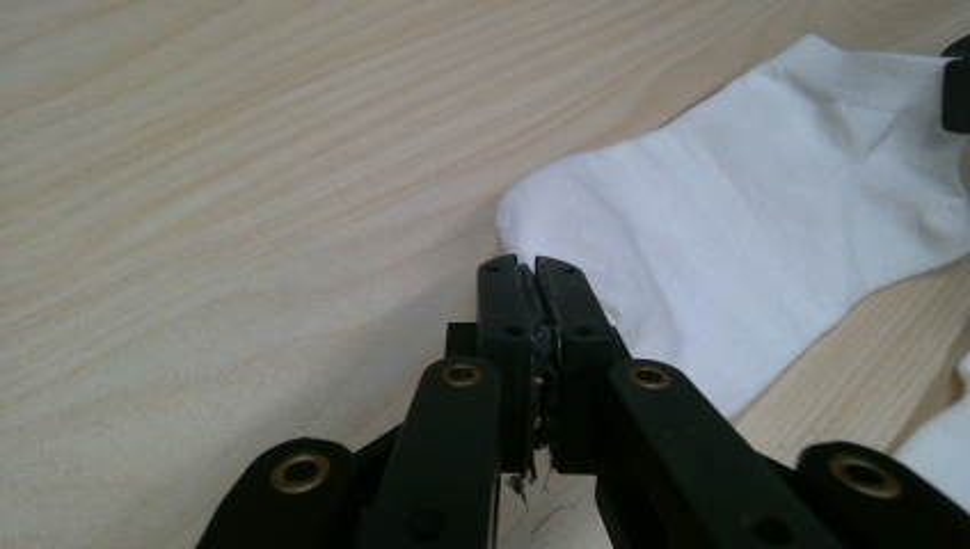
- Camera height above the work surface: 12 cm
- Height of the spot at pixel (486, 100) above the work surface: 0 cm
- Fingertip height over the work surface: 2 cm
